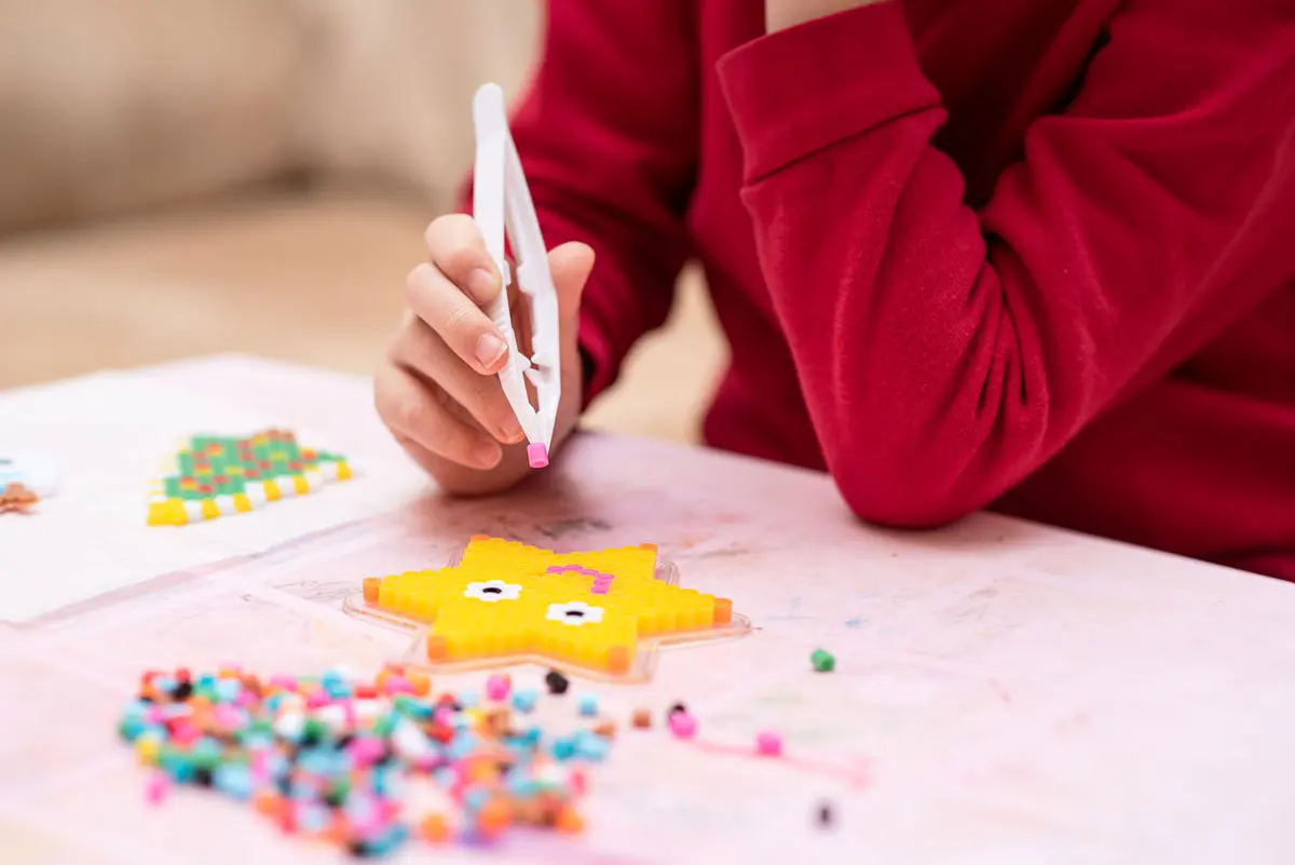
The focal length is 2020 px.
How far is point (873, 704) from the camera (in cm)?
43.3
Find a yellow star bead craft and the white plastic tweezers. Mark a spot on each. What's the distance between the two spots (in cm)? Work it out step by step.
Yellow star bead craft: at (548, 607), depth ≈ 46.3 cm
White plastic tweezers: at (530, 276), depth ≈ 54.2 cm
Offset across the image ≈ 8.2 cm
Depth offset = 54.2 − 46.3 = 7.9 cm
Total distance = √(offset across the image² + depth offset²) = √(8.2² + 7.9²) = 11.4 cm
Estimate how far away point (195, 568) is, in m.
0.489
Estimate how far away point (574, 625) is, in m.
0.453
